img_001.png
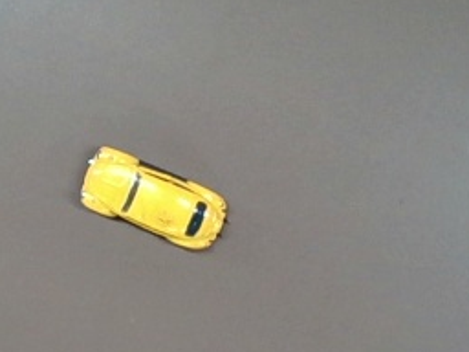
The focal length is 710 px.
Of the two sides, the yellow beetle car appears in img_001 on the left.
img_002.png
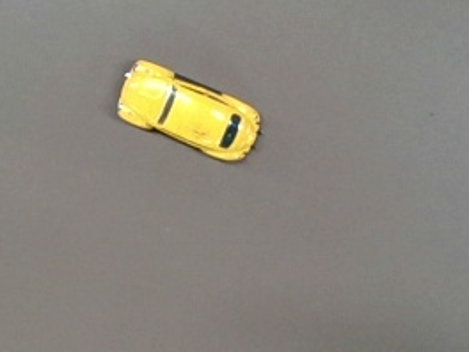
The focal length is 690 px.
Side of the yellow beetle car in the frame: left.
